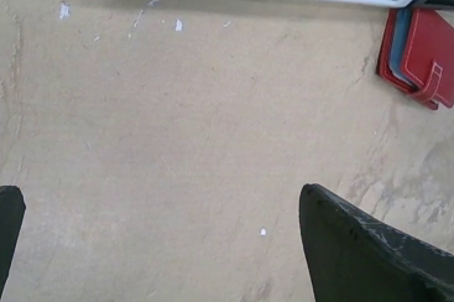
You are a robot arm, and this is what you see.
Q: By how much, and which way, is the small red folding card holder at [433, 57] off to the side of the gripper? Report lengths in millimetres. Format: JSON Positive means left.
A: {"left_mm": -224}
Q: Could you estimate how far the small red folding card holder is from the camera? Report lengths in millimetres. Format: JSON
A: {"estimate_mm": 413}
